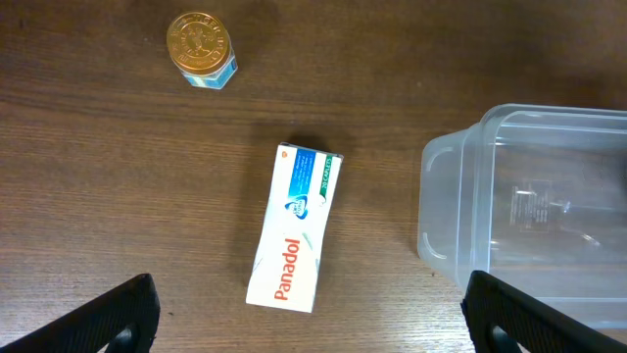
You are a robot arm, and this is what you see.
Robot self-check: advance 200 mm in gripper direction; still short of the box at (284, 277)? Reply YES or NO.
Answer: NO.
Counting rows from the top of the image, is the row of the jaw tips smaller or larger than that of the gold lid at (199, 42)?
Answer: Larger.
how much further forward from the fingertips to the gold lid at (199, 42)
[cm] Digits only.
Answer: 15.2
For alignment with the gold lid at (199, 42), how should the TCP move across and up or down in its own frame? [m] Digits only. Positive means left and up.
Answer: (0.075, 0.060)
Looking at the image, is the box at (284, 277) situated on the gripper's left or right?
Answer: left
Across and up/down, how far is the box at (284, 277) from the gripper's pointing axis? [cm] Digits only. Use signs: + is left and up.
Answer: (2.2, -9.7)
